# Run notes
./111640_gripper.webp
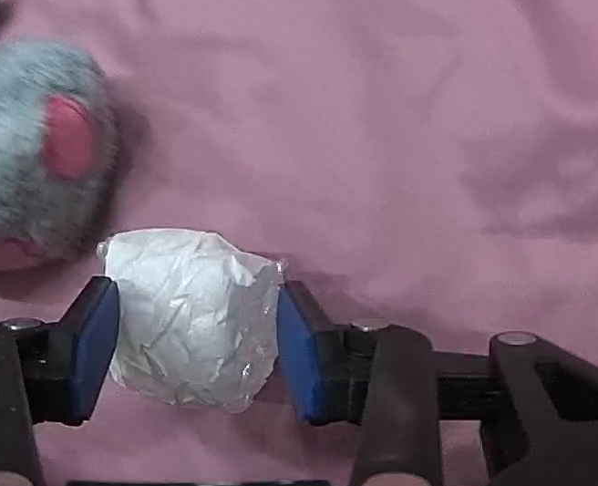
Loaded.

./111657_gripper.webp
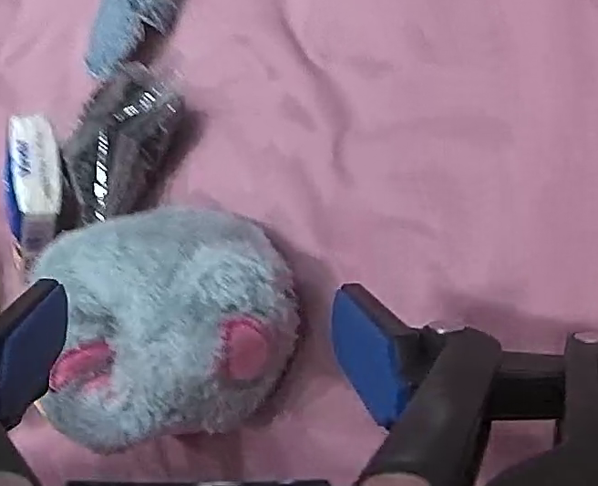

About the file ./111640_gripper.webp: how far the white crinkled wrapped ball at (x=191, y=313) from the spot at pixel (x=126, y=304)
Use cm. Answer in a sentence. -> Taking depth into account, the white crinkled wrapped ball at (x=191, y=313) and the spot at pixel (x=126, y=304) are 1.4 cm apart.
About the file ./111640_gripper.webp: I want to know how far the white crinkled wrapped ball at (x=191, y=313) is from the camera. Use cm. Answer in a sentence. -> The depth of the white crinkled wrapped ball at (x=191, y=313) is 13.3 cm.
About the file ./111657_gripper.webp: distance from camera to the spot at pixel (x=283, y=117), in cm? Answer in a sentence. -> The z-distance from the camera to the spot at pixel (x=283, y=117) is 25.2 cm.
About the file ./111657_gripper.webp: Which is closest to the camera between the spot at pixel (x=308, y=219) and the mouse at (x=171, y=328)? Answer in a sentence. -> Between the spot at pixel (x=308, y=219) and the mouse at (x=171, y=328), the one closer to the camera is the mouse at (x=171, y=328).
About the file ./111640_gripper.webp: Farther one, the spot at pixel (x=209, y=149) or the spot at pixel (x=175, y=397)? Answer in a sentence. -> Comparing the spot at pixel (x=209, y=149) with the spot at pixel (x=175, y=397), the object at greater depth is the spot at pixel (x=209, y=149).
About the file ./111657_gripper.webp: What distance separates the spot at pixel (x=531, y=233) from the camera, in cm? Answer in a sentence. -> The camera is separated from the spot at pixel (x=531, y=233) by 19.5 cm.
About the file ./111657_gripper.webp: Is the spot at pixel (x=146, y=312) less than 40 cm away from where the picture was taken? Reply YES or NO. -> YES.
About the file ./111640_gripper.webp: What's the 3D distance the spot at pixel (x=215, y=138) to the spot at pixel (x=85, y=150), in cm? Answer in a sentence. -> Between the spot at pixel (x=215, y=138) and the spot at pixel (x=85, y=150), the distance is 4.3 cm.
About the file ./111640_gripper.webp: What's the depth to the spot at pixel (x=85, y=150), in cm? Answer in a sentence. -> Measured from the camera, the spot at pixel (x=85, y=150) is 19.6 cm away.
